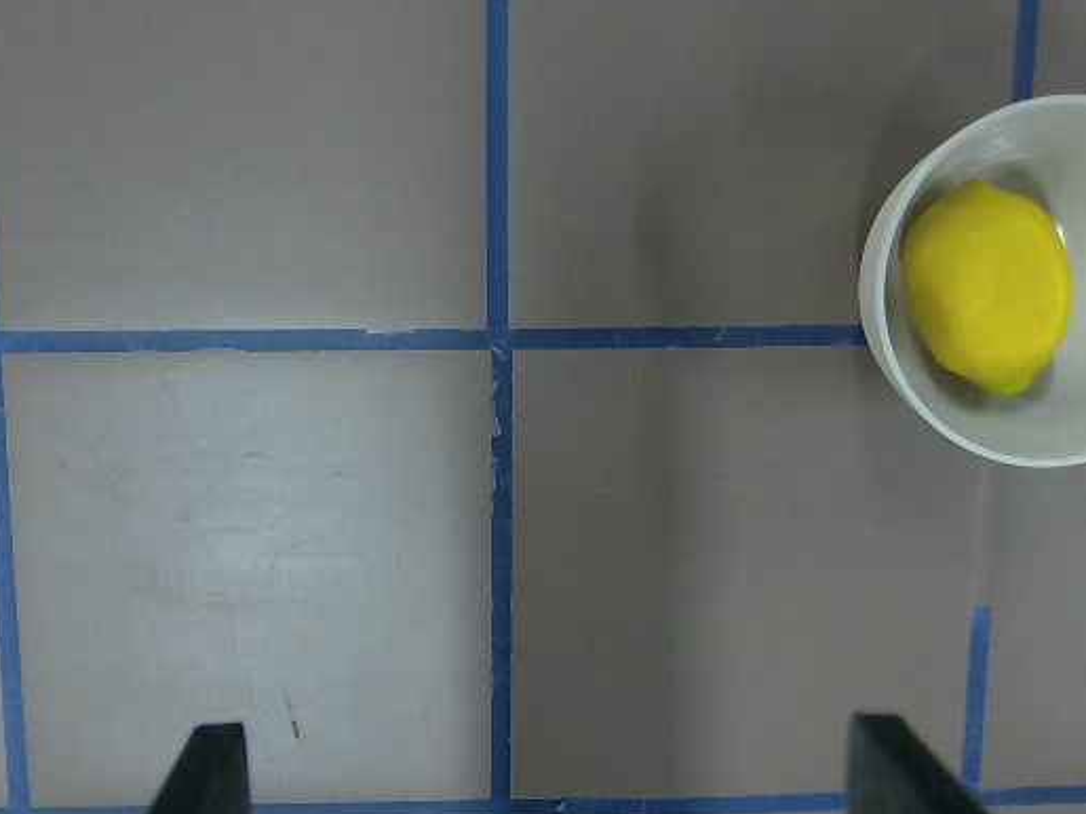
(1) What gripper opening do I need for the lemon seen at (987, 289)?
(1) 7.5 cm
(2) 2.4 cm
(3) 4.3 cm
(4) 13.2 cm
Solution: 1
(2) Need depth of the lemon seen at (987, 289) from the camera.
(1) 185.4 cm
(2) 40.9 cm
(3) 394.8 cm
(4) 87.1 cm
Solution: 2
